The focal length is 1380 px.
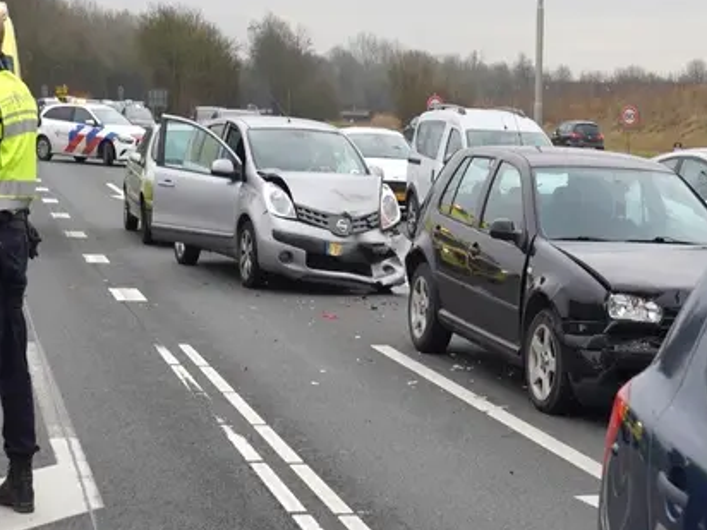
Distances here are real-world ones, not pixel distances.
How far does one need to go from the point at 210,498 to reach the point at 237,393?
2.58 metres

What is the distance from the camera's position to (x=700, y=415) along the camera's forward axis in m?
3.05

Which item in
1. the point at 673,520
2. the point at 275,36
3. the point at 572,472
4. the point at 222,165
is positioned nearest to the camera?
the point at 673,520

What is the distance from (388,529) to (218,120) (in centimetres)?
1092

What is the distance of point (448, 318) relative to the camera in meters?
10.3

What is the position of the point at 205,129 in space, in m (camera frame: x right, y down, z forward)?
(-1.71, -1.56, 15.92)

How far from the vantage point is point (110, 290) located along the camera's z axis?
14.4 meters

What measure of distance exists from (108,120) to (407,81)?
1595cm

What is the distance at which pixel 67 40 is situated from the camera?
254 feet

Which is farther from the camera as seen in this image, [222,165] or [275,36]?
[275,36]

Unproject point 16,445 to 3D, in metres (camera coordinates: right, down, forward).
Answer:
(-1.49, 0.80, 6.16)

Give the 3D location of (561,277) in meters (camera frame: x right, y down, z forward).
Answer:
(1.29, 0.07, 8.47)

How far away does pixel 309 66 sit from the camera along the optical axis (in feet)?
202

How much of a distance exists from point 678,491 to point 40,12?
79.1 m

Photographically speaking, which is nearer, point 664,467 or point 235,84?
point 664,467

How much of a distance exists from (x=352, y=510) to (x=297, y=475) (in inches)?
26.6

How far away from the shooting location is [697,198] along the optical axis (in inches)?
387

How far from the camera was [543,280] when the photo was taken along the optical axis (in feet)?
28.4

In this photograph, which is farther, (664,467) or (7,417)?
(7,417)

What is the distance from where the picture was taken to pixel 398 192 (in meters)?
24.1

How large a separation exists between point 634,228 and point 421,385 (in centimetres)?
181

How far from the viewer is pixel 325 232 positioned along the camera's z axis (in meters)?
14.2

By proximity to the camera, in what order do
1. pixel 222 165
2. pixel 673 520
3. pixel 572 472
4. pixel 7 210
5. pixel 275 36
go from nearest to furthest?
pixel 673 520, pixel 7 210, pixel 572 472, pixel 222 165, pixel 275 36
